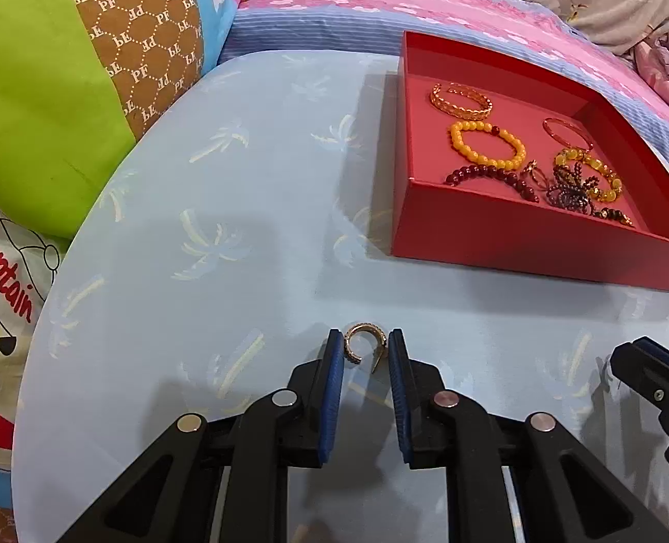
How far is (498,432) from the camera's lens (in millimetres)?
66

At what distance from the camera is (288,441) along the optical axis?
71 mm

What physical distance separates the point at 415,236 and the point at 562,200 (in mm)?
129

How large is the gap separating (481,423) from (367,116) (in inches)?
8.73

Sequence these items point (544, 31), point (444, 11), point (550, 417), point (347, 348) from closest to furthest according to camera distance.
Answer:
point (550, 417)
point (347, 348)
point (444, 11)
point (544, 31)

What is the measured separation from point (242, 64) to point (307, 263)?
0.922ft

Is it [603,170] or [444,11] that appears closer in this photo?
[603,170]

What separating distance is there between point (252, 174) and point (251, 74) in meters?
0.170

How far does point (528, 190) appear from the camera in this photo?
0.173 m

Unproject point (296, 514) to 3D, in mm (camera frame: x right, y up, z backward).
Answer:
(-16, -90, -91)

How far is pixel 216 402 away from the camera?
0.372ft

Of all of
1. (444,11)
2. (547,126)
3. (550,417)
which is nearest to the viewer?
(550,417)

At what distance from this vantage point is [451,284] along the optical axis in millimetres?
144

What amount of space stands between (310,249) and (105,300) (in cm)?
11.4

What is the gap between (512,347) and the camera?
12.6 centimetres

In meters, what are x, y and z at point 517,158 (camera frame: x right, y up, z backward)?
(0.132, 0.082, -0.192)

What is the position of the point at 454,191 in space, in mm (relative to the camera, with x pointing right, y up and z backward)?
(44, 29, -108)

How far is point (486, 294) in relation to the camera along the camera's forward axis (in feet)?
0.462

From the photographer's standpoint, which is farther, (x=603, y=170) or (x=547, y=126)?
(x=547, y=126)

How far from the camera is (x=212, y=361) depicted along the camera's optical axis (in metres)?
0.123

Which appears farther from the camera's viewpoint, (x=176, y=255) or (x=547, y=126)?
(x=547, y=126)

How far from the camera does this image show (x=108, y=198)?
0.563 feet

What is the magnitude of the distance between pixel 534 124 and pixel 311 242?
0.830 ft
